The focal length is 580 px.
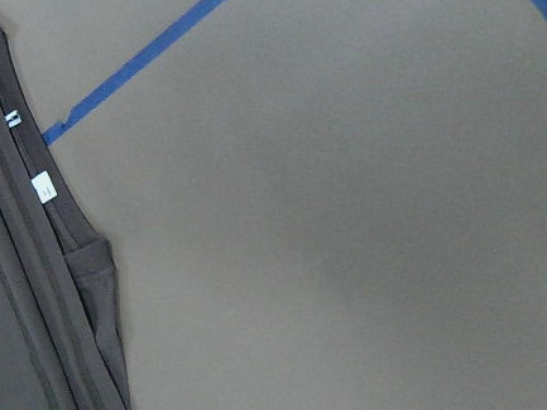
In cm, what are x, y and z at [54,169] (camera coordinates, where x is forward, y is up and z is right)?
(37.7, 2.3, -14.5)

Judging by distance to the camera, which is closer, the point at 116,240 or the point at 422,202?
the point at 422,202

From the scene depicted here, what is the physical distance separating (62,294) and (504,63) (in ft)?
0.961

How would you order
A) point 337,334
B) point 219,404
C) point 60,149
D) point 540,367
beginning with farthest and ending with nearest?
1. point 60,149
2. point 219,404
3. point 337,334
4. point 540,367

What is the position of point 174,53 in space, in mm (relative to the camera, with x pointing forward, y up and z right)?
(346, 92, -59)

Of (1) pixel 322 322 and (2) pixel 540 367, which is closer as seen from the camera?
(2) pixel 540 367

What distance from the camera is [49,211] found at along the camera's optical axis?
379 millimetres

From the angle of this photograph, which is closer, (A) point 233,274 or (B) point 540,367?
(B) point 540,367

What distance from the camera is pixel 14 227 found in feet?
1.278

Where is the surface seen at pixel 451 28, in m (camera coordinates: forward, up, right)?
(0.295, 0.088, 0.088)

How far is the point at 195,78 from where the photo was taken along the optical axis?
1.122ft

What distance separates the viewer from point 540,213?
0.942ft

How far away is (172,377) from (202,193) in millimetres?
114

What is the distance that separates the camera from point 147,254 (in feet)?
1.176

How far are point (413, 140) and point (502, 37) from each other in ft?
0.210

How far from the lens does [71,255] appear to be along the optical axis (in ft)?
1.219

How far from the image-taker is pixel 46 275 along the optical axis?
0.381 meters

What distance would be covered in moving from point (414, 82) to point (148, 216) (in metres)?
0.173

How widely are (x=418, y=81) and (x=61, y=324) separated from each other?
26.7 centimetres

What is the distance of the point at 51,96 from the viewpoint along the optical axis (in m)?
0.378

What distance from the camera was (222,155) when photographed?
1.111ft

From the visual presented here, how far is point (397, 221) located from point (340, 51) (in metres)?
0.095

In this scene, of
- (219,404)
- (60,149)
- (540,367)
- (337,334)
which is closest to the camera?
(540,367)
